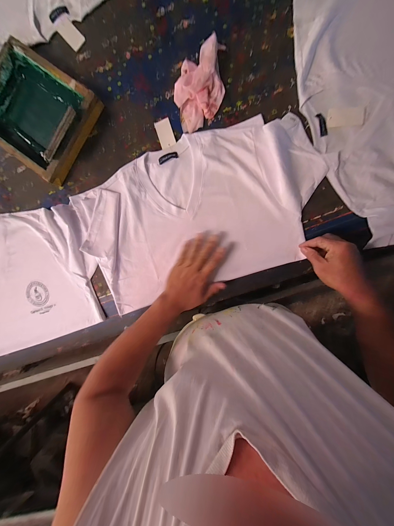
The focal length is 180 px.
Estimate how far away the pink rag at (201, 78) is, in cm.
42.1
